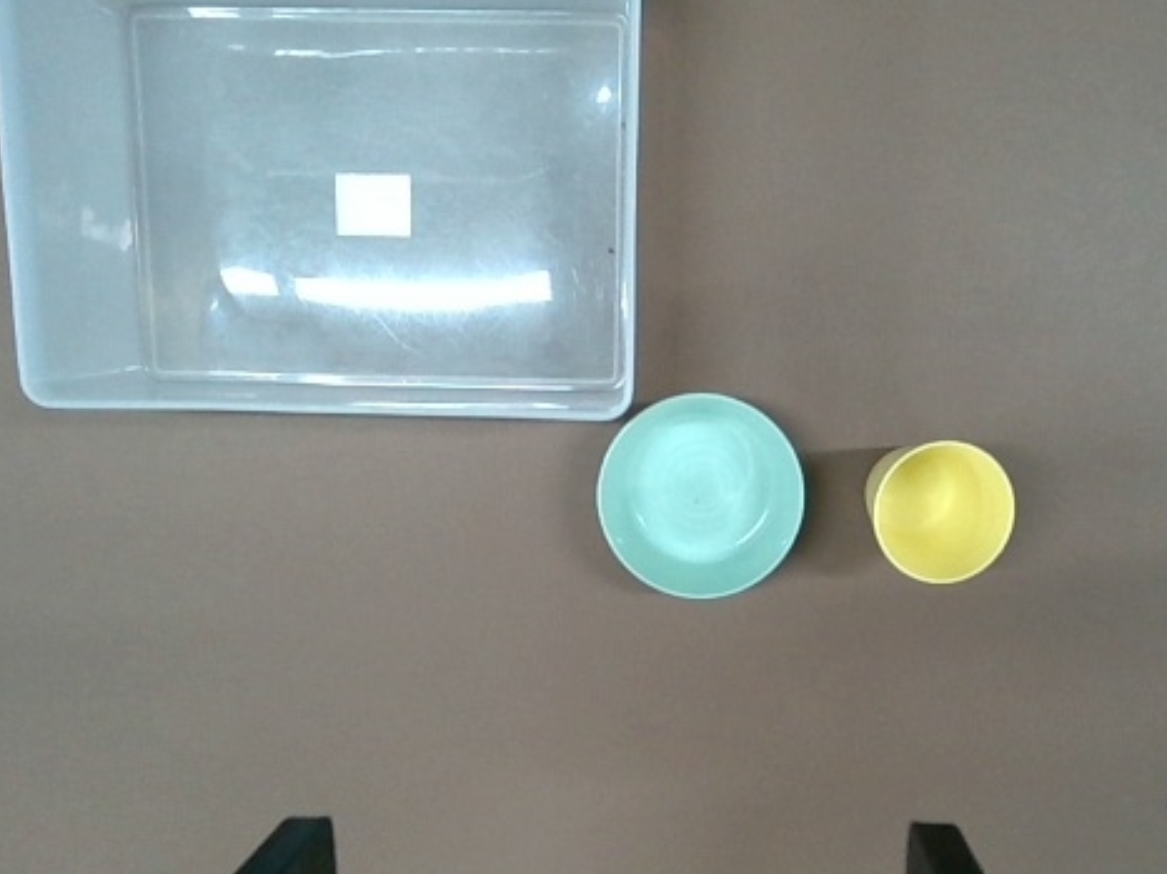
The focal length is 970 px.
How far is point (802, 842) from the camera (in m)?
0.643
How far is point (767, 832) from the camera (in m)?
0.642
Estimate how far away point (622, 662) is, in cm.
62.5
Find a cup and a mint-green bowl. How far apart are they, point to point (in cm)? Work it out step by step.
Cup: pixel (937, 497), depth: about 60.0 cm
Mint-green bowl: pixel (699, 489), depth: about 60.5 cm
Difference across the image: about 14.7 cm
Depth difference = 60.5 - 60.0 = 0.5 cm
Straight-line distance = sqrt(difference across the image^2 + depth difference^2) = sqrt(14.7^2 + 0.5^2) = 14.7 cm
